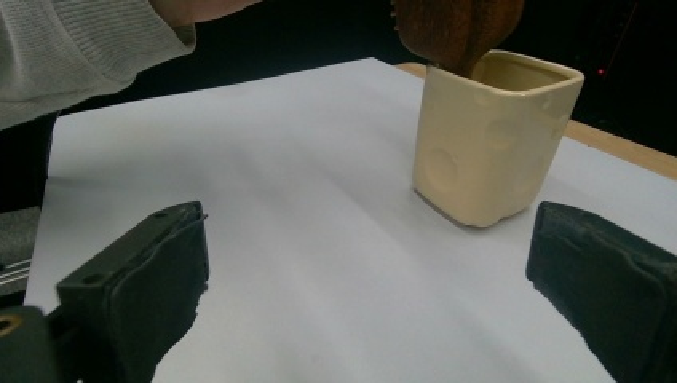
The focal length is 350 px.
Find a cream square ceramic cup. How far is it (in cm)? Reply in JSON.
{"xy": [494, 115], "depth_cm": 20.7}
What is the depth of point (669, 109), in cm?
128.1
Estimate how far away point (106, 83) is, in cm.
23.3
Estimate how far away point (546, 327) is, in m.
0.20
